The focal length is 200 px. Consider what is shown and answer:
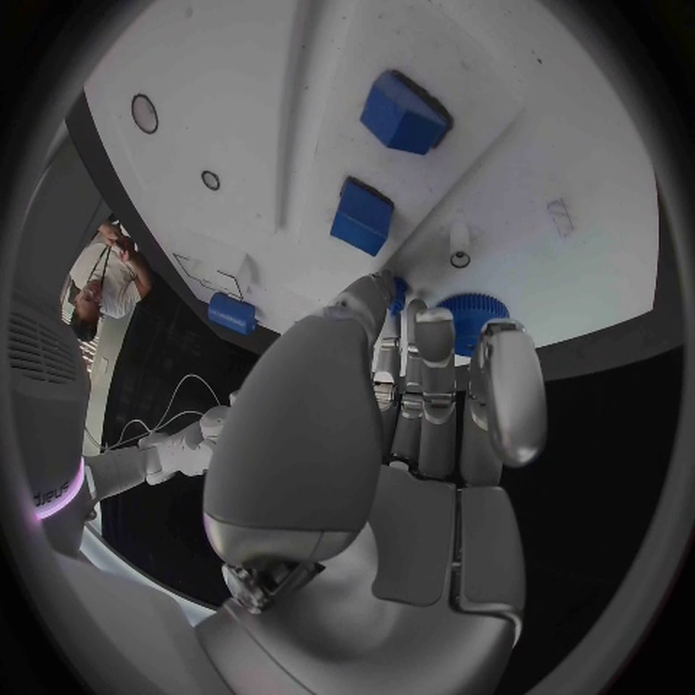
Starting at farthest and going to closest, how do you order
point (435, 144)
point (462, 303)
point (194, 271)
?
point (194, 271), point (462, 303), point (435, 144)

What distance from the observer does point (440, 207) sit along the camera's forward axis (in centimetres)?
7.3

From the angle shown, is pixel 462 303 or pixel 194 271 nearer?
pixel 462 303

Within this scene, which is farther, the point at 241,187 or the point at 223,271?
the point at 223,271

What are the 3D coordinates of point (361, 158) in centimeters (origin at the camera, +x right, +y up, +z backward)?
(0.4, 5.5, -5.9)

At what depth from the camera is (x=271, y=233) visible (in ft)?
0.354

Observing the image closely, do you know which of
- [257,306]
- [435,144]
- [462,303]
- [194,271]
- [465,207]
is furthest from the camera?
[257,306]

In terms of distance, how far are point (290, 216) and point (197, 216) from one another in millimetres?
76

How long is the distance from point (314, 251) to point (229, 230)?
7.2cm

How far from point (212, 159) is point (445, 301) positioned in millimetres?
150

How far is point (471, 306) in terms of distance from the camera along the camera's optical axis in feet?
0.341

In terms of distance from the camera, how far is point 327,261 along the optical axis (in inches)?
4.61

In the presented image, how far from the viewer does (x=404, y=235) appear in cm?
8.5

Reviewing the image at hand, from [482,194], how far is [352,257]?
2.85 inches

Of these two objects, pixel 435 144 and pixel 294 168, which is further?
pixel 294 168

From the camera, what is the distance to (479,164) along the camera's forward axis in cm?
5.1

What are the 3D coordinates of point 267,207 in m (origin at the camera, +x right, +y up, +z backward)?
(-0.044, 0.059, -0.089)

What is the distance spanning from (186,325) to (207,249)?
1.335 m

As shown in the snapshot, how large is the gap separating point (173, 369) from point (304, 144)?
54.99 inches

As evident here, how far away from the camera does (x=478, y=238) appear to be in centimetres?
7.7

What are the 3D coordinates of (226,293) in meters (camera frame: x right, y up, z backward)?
(-0.158, 0.056, -0.221)

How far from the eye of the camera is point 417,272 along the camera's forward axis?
112 millimetres

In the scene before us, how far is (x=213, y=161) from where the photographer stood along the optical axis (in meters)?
0.065
